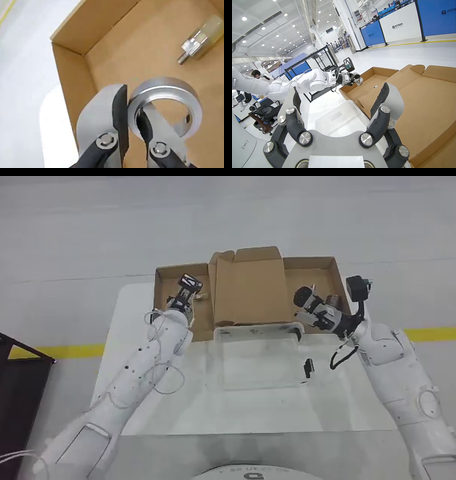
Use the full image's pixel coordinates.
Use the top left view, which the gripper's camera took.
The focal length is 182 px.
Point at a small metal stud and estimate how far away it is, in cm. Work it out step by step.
Pixel: (203, 39)
Edges: (193, 33), (208, 49)
Apparent size = sqrt((208 - 193)^2 + (49 - 33)^2) = 22 px
Actual size ≈ 2.4 cm
Depth = focal length * actual size / apparent size = 182 * 2.4 / 22 = 19.9 cm
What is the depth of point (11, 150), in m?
1.951
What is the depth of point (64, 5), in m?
1.679
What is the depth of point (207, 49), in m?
0.193
